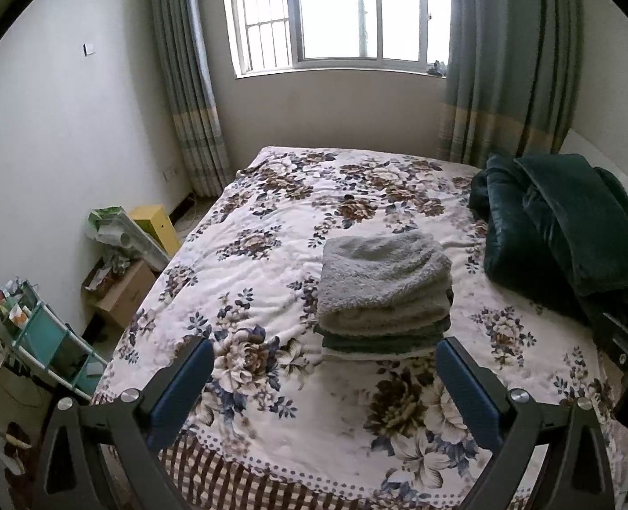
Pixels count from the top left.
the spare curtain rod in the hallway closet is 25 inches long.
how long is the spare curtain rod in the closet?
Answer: the spare curtain rod is 25 inches long.
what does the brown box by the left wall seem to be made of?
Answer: cardboard
how much behind the surface at <268, 216> is the surface at <300, 43>
I need it in cm. A rough figure will do.
Answer: Around 29 centimeters.
Given the surface at <149, 258> and the surface at <247, 365>, return the one closer to the camera.
Answer: The surface at <247, 365>.
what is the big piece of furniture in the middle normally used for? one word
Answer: sleeping
Tell me the distance between the surface at <247, 365> and the floral bedspread at <277, 233>. I need it in cm. A rough figure will do.
Answer: Around 54 centimeters.
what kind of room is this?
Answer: a bedroom
